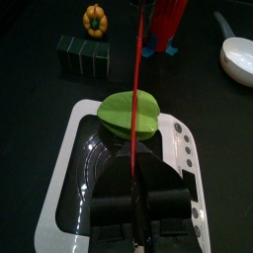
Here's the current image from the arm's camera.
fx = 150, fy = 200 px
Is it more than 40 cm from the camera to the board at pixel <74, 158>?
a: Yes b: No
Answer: b
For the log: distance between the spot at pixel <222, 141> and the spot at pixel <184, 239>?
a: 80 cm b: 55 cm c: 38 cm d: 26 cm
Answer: d
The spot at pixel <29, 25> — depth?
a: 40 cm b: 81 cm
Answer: a
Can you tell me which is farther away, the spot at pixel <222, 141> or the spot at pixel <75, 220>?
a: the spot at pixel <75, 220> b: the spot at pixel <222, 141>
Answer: b
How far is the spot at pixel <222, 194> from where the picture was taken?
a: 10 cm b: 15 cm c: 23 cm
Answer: c
